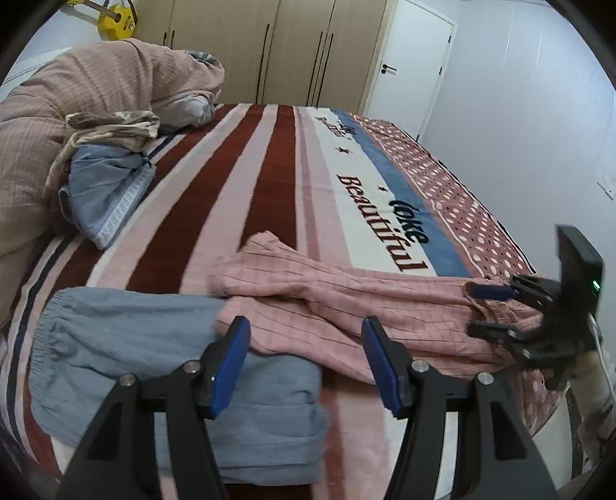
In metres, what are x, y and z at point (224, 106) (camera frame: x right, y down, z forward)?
(-0.403, -0.751, 0.930)

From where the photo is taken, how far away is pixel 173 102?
520mm

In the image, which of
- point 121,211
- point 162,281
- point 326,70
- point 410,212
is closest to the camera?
point 162,281

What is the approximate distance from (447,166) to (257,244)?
2.589 metres

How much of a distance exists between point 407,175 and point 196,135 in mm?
651

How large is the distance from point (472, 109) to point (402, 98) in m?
0.849

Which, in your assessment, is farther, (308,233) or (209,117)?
(209,117)

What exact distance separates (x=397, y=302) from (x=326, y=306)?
0.099m

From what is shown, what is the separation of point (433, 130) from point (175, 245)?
2961 mm

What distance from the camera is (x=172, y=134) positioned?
0.618 m

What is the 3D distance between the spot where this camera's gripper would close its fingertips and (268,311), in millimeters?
71

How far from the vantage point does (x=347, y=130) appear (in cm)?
80.9

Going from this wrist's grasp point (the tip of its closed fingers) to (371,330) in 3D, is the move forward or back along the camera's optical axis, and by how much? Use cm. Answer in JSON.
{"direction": "back", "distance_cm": 2.4}

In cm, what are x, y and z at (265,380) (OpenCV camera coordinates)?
(-2.8, 8.2, 14.4)

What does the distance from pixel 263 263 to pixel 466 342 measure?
241 mm

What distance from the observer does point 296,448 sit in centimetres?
11.7

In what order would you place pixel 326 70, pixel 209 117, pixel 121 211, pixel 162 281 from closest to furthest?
pixel 162 281 < pixel 121 211 < pixel 209 117 < pixel 326 70

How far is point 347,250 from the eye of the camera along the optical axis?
32.9 centimetres

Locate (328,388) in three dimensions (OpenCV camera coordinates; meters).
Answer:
(0.020, 0.117, 0.189)

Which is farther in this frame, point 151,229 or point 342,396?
point 151,229

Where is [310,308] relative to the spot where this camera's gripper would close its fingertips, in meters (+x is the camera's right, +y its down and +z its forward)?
(0.004, 0.009, 0.076)

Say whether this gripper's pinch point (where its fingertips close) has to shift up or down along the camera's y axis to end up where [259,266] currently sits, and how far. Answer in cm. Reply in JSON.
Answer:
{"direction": "up", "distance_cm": 2.8}

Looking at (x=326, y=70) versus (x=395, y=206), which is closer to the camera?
(x=395, y=206)

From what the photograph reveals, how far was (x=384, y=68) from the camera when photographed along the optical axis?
1.802 m

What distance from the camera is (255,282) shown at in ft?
0.700

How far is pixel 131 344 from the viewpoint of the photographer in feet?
0.447

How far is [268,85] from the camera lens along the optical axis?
148.5 centimetres
